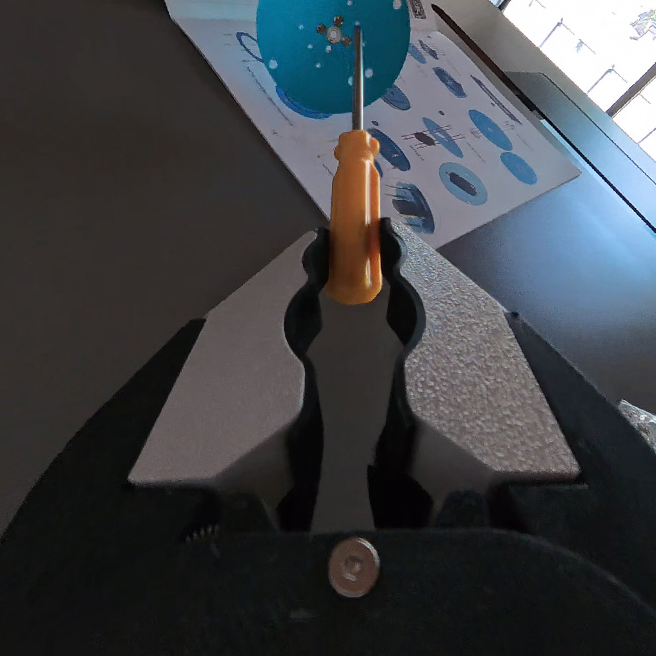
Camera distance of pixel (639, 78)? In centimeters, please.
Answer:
260.6 centimetres
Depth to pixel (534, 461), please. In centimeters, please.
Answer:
6.7 centimetres
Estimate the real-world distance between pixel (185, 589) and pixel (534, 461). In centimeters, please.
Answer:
4.9 centimetres
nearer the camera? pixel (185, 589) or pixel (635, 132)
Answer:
Pixel (185, 589)
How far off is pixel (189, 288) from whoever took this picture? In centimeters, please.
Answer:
17.7 centimetres
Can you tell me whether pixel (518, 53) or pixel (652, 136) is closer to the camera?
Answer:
Pixel (518, 53)
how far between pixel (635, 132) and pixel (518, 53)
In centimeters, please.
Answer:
320.5 centimetres
